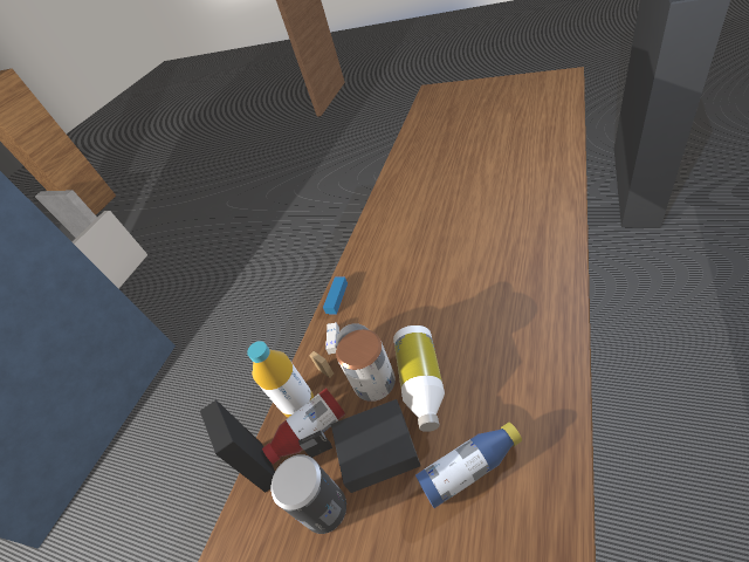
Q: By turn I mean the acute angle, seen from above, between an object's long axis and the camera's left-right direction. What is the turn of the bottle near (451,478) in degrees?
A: Around 27 deg
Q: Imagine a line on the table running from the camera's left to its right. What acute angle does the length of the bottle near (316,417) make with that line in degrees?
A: Around 37 deg
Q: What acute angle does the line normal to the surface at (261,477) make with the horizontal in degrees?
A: Around 0 deg
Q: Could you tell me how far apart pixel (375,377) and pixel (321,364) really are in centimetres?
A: Around 11.7 cm
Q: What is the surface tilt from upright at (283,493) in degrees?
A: Around 90 deg
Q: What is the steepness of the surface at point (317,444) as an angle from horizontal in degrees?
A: Around 89 deg
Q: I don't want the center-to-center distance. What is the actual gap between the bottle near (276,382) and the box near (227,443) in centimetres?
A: Around 5.7 cm
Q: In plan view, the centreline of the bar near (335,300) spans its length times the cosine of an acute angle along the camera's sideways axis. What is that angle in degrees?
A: Around 76 deg
